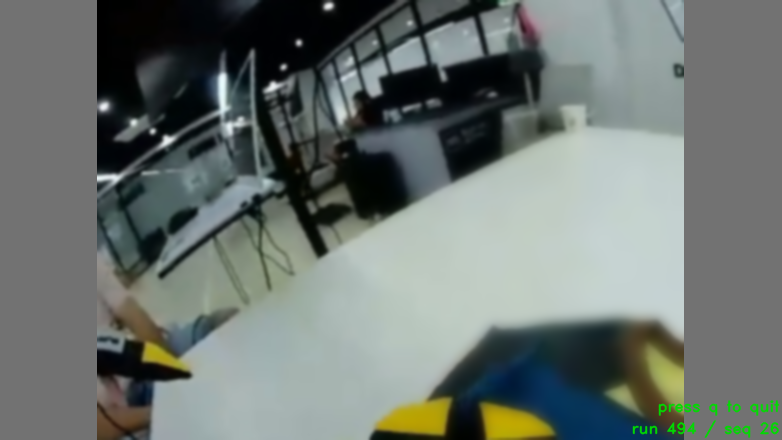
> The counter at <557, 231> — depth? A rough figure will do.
It's roughly 13 in from the lens.
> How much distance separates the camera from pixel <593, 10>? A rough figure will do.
57 in.
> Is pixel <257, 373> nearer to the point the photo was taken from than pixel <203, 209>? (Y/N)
Y
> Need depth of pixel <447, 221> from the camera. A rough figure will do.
About 18 in.
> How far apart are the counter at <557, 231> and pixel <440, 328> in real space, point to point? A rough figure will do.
Straight line: 7 in.
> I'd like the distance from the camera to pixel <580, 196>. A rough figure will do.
Pixel <580, 196> sits about 15 in away.
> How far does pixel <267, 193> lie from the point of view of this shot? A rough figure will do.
20 in.
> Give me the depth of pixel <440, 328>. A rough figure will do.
Looks like 10 in.
